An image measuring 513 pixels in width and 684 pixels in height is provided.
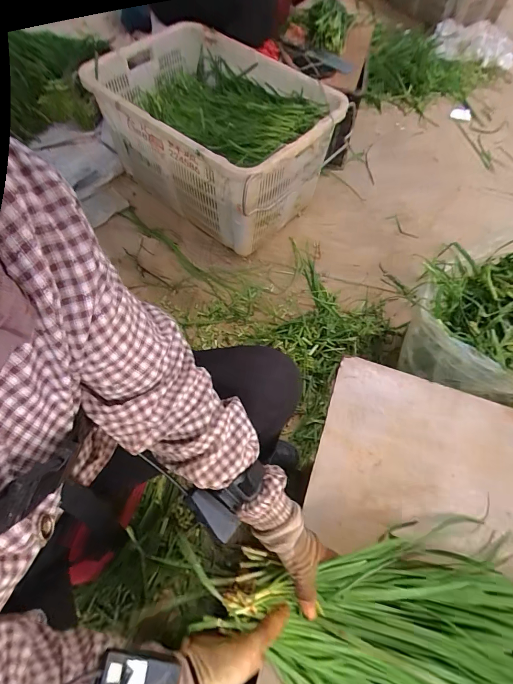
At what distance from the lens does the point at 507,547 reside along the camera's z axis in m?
0.513

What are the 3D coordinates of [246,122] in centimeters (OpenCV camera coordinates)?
(-2.8, -58.9, 91.6)

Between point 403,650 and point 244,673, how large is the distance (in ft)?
0.651

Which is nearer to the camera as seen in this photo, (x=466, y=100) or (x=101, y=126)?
(x=101, y=126)

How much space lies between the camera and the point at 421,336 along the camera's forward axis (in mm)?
840

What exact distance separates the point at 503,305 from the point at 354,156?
83.7 cm

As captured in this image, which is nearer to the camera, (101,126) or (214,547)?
(214,547)

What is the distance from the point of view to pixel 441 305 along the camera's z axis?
84.3 cm

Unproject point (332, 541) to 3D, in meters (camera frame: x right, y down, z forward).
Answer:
(0.112, 0.293, 0.503)

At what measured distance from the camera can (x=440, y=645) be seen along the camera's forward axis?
0.422 metres

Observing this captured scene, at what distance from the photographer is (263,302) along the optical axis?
3.410 feet

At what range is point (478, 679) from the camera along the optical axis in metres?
0.403

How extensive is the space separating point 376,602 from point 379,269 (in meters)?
0.916

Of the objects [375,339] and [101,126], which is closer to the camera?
[375,339]

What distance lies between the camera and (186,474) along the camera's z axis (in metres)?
0.381

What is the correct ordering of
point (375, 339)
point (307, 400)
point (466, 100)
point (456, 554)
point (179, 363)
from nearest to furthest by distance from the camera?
point (179, 363) < point (456, 554) < point (307, 400) < point (375, 339) < point (466, 100)

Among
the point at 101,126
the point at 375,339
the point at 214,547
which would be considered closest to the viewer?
the point at 214,547

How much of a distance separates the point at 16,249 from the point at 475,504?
2.200ft

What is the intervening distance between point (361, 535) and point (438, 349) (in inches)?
17.76

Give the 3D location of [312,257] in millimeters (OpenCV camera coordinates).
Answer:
(186, -279, 1131)

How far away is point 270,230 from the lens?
105.9 cm

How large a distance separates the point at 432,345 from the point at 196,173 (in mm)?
719

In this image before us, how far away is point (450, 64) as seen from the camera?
1.613 metres
